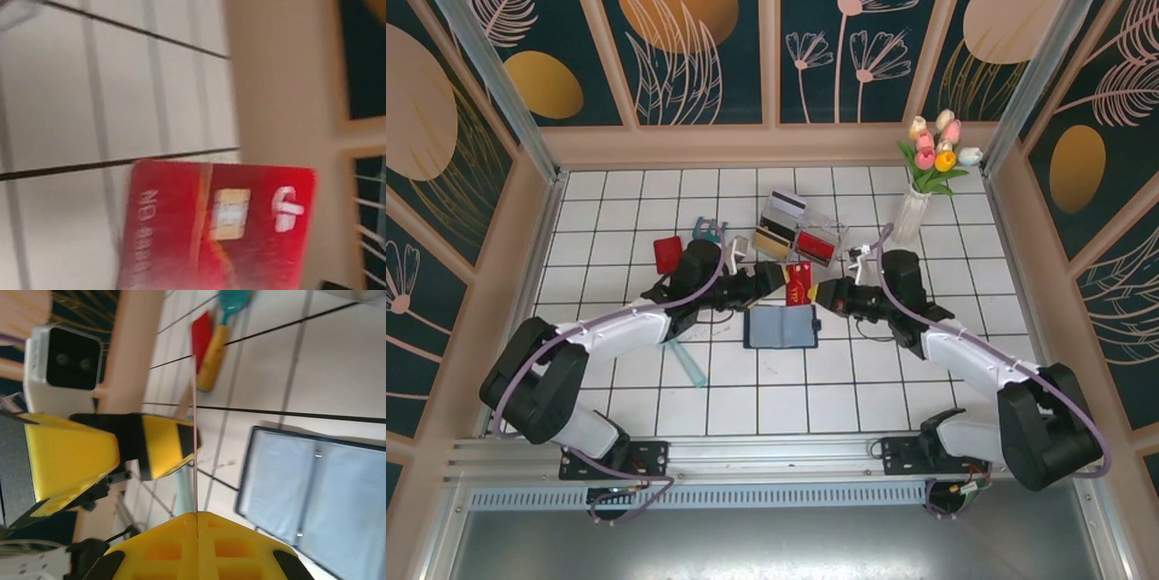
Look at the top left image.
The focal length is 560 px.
The estimated depth of the point at (62, 48) from the camera is 35 cm.
The estimated depth of the point at (241, 143) from the camera is 68 cm.
The estimated depth of the point at (259, 131) from the camera is 70 cm.
The estimated depth of the point at (313, 79) from the camera is 68 cm.
